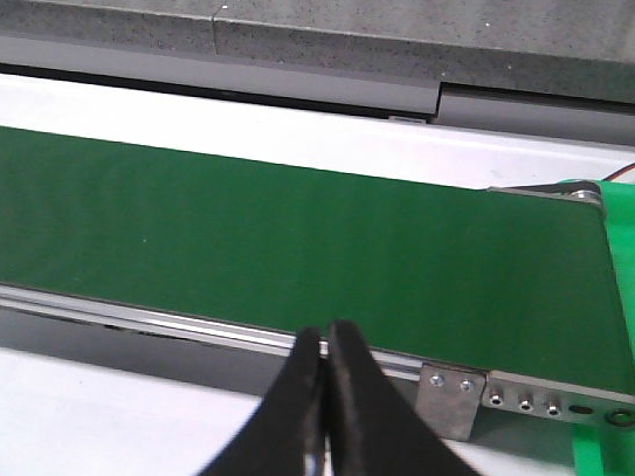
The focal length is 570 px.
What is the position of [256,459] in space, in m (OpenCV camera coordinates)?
(-0.007, 0.026, 0.071)

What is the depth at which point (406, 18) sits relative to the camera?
548 millimetres

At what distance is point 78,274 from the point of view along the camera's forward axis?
1.154 ft

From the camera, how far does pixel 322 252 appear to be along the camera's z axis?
0.366 metres

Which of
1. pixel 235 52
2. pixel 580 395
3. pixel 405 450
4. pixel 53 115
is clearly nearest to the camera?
pixel 405 450

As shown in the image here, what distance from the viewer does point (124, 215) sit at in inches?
15.31

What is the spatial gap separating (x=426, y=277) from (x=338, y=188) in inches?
3.84

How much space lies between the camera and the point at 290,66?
560 mm

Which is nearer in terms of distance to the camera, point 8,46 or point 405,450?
point 405,450

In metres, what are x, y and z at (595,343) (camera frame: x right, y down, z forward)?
(0.150, 0.057, 0.316)

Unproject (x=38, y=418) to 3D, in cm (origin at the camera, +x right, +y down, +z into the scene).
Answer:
(-17.0, 10.9, 36.0)

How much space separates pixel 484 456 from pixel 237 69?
430 millimetres

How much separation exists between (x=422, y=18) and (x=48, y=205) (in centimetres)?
37.4

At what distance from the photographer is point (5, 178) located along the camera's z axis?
41.7 centimetres

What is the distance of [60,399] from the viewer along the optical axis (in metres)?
0.369

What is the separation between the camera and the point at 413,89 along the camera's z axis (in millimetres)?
566

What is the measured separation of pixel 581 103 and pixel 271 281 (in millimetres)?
371

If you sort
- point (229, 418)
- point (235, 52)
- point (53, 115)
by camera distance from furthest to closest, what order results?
point (53, 115), point (235, 52), point (229, 418)

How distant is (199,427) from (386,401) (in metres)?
0.298

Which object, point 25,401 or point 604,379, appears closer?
point 604,379

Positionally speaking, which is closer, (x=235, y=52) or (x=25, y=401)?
(x=25, y=401)

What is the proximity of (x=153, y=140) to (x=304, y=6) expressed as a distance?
0.200 meters

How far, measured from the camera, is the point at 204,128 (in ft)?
1.902
